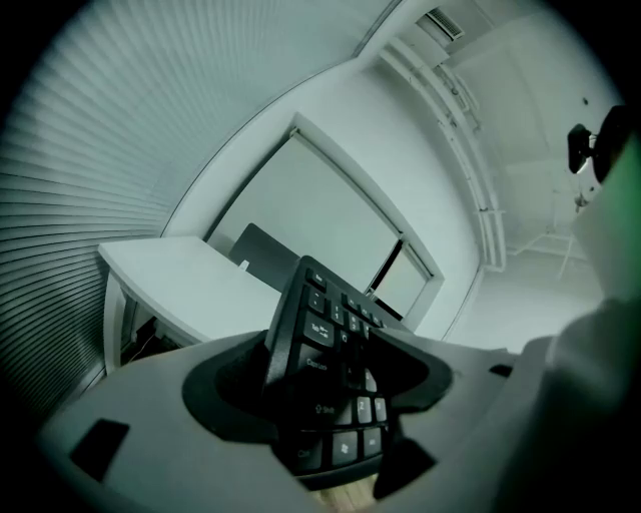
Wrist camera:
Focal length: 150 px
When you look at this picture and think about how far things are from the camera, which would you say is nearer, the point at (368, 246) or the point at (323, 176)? The point at (323, 176).
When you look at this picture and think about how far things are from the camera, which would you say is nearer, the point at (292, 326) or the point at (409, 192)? The point at (292, 326).
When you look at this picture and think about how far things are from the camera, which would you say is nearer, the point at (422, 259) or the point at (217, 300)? The point at (217, 300).
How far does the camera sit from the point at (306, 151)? 96.5 cm.
